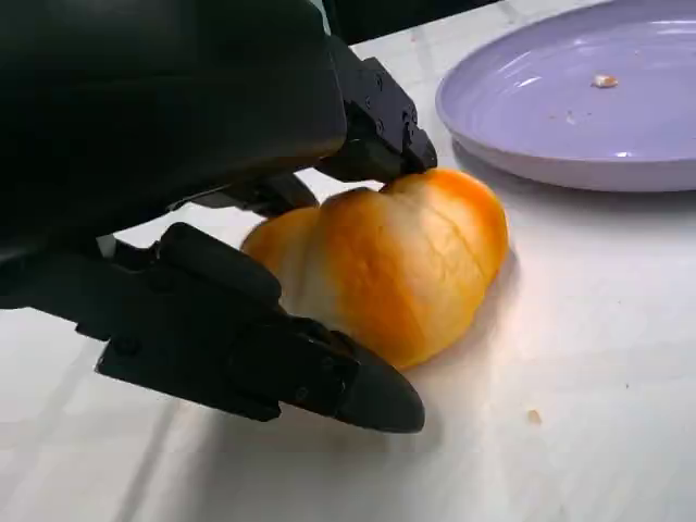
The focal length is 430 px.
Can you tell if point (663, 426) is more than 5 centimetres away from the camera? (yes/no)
yes
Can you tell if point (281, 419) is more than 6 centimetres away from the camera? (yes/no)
yes
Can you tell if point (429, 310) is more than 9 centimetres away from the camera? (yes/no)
yes
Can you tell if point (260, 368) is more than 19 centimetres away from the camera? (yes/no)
no
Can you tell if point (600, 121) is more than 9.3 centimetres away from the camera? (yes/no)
yes
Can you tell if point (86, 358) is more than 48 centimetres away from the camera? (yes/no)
no
